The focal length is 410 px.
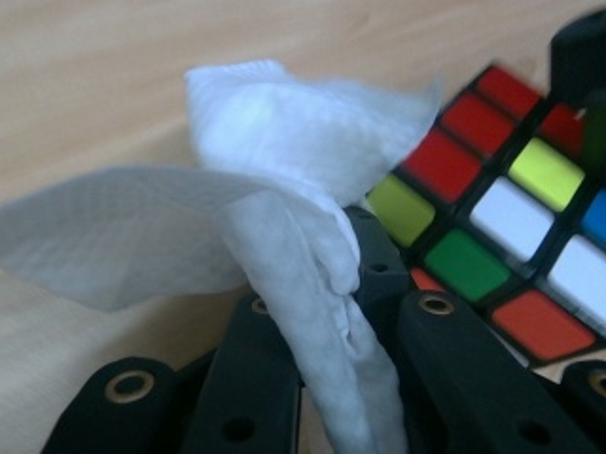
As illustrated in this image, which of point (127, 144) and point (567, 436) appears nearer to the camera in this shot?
point (567, 436)

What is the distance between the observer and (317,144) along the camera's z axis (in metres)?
0.078

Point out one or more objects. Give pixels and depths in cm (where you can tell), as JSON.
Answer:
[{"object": "cube", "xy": [514, 227], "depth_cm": 7.4}, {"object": "white tissue", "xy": [267, 190]}]

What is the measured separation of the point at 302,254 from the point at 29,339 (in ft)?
0.281

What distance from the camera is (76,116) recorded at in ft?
0.477

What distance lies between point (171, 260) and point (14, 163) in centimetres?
7.9

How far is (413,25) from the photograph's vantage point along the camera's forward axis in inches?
8.52

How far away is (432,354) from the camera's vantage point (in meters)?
0.062

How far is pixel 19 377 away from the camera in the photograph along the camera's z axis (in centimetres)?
10.2

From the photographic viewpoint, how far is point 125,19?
176 mm

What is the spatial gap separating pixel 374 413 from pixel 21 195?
123 mm

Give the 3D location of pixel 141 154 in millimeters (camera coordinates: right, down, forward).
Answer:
(-57, -26, 143)

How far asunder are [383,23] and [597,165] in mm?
151

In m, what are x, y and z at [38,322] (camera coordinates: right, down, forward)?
(-0.072, 0.026, 0.109)

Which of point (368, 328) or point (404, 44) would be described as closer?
point (368, 328)

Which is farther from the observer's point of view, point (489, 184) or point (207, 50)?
point (207, 50)

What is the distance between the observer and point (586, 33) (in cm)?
9.9

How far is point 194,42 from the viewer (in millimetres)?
177
